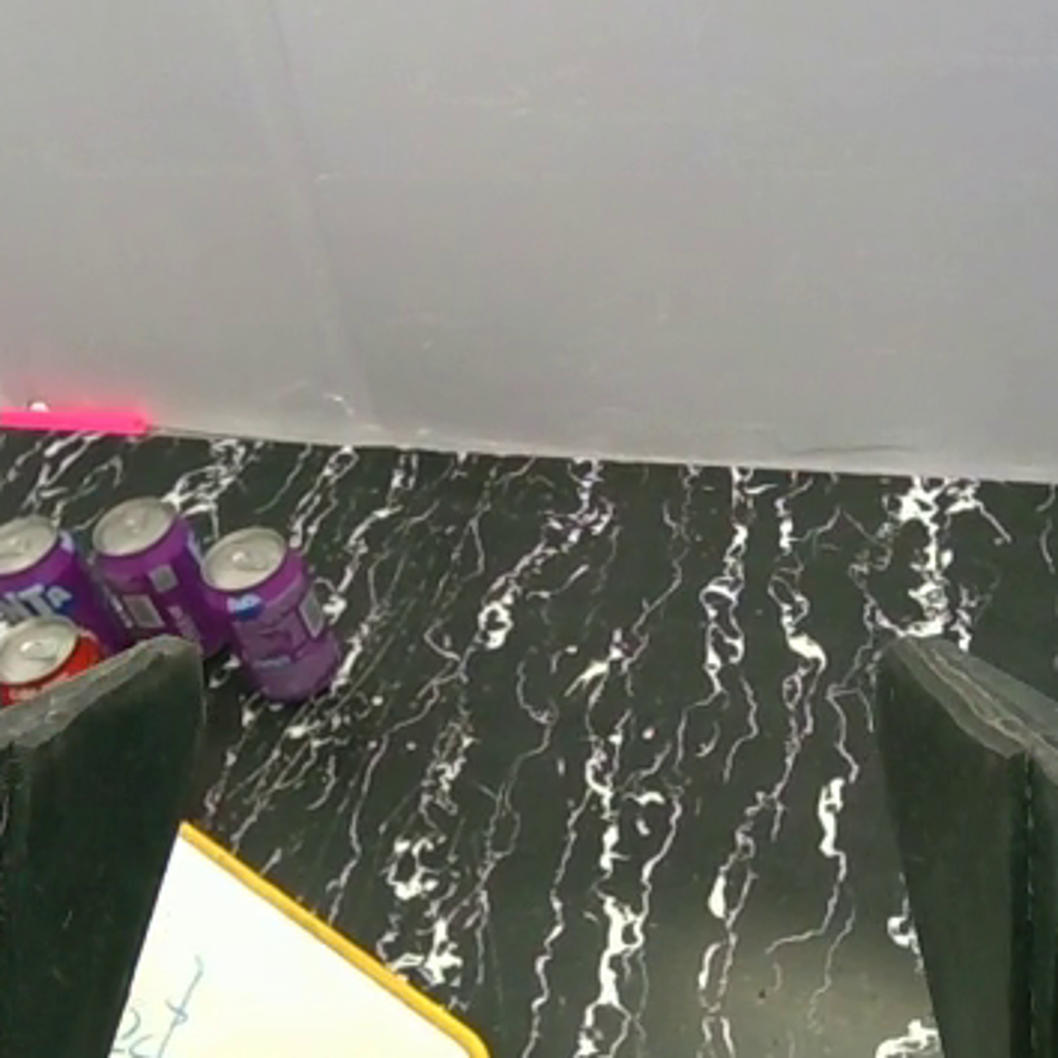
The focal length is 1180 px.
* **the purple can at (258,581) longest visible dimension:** 11.9cm
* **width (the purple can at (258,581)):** 5.7cm
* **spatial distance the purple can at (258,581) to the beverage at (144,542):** 9.8cm
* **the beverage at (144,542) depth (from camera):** 77.2cm
